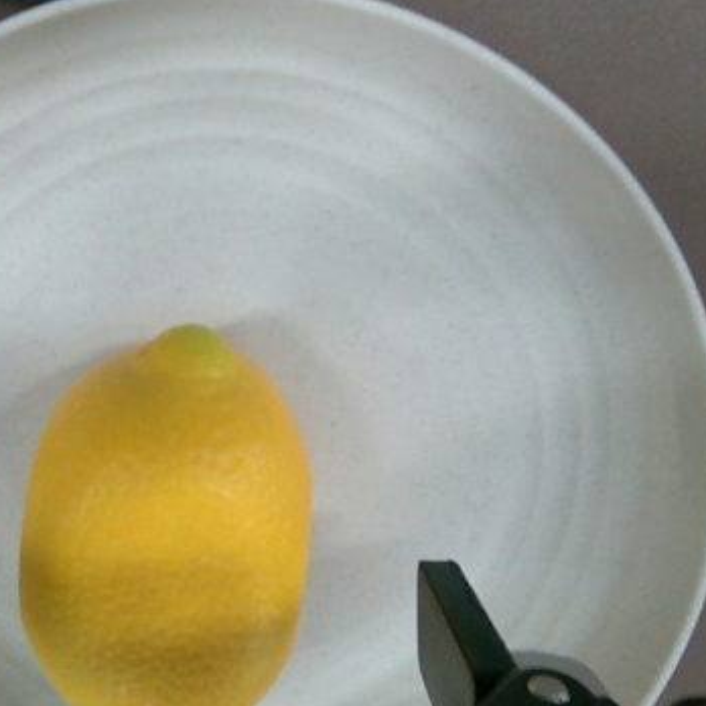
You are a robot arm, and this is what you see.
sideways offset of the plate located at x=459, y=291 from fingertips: right: 6 centimetres
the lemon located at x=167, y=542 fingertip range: 2 centimetres
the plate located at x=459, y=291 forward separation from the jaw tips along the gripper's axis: 2 centimetres
